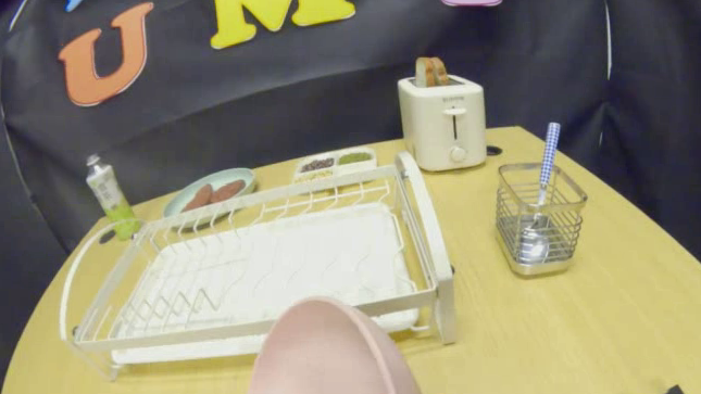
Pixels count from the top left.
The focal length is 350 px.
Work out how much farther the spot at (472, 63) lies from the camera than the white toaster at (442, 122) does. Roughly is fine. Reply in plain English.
Close to 27 centimetres.
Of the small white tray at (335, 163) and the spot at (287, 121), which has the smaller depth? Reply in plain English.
The small white tray at (335, 163), by the look of it.
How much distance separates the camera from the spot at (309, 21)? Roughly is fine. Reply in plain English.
Estimated at 73 centimetres.
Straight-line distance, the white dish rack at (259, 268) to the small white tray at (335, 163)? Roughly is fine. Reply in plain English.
Roughly 34 centimetres in a straight line.
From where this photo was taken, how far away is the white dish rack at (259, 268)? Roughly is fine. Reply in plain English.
It's roughly 42 centimetres from the lens.
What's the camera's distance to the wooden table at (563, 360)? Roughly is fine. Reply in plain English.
It's roughly 21 centimetres from the lens.
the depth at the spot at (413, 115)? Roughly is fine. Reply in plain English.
It's roughly 56 centimetres from the lens.
